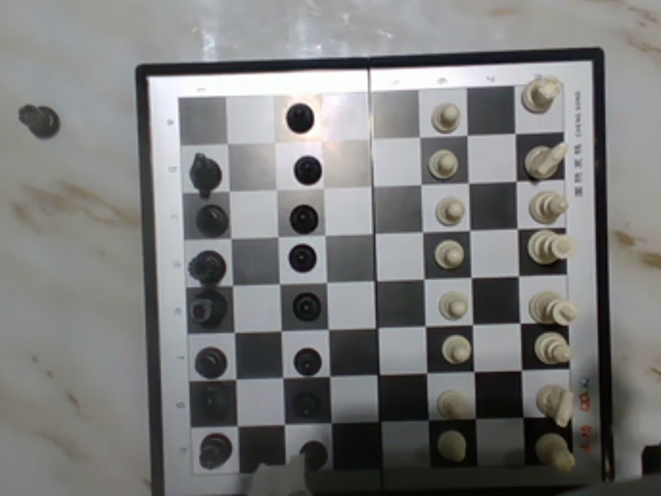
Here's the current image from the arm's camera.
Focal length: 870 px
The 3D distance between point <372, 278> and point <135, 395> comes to 131 millimetres.
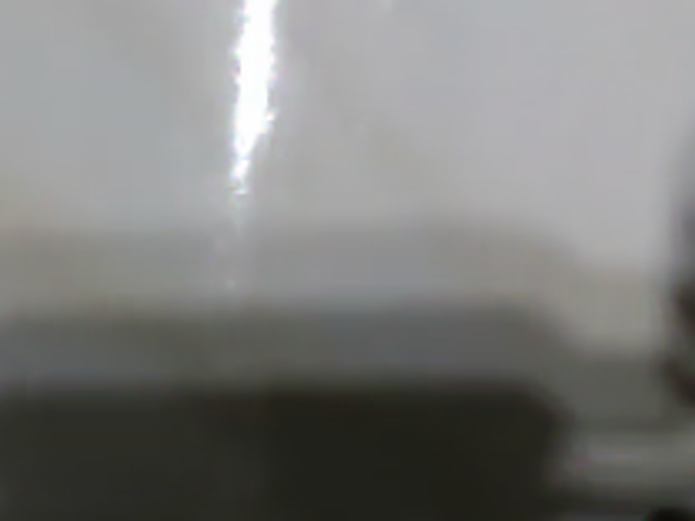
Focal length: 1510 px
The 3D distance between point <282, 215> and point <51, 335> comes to 40 millimetres.
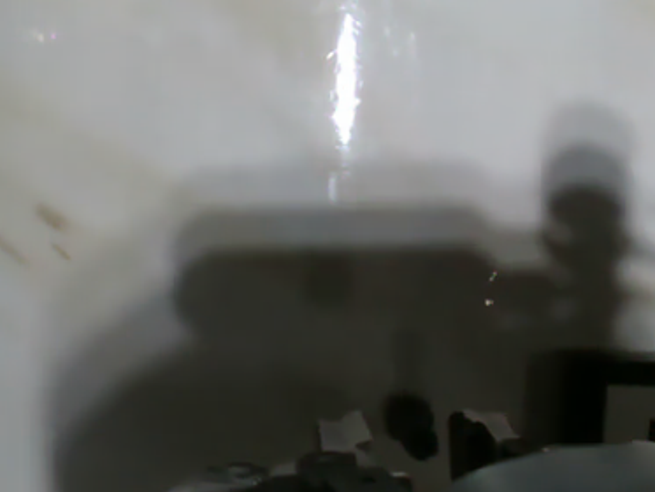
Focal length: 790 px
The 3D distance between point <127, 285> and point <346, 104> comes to 88 millimetres.
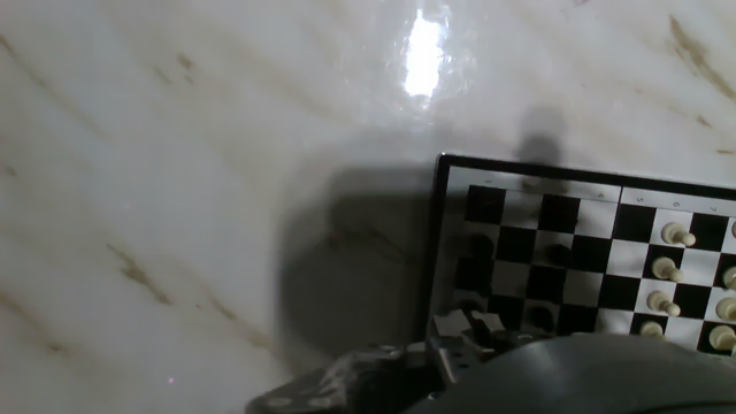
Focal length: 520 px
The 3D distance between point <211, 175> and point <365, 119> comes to 110 millimetres.
